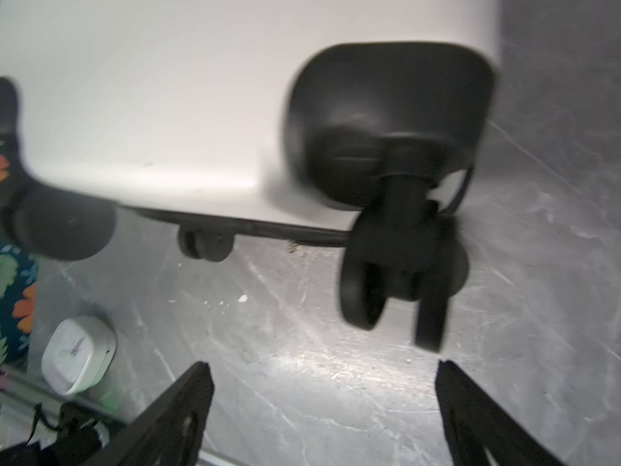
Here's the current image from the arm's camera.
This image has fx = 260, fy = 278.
A rope from the camera is just long enough to reach the small white alarm clock near column 78, row 355. Would it reach the caster wheel near column 62, row 224 too?
Answer:
yes
If this photo were converted to a disparity image with closer points shown lighter, which would be lighter, the small white alarm clock near column 78, row 355 or the caster wheel near column 62, row 224?
Answer:
the caster wheel
If paint floods the photo upward from the bottom, does the small white alarm clock near column 78, row 355 stay clear of it longer than the caster wheel near column 62, row 224?
Answer:
no
If arms enter from the left and right edges of the photo and the nearer arm always does the grasp, should the left arm take the small white alarm clock near column 78, row 355?
Answer:
yes
If you index the photo as a matrix with rows counted from the top, does the small white alarm clock near column 78, row 355 sit in an earlier row than the caster wheel near column 62, row 224?
Answer:
no
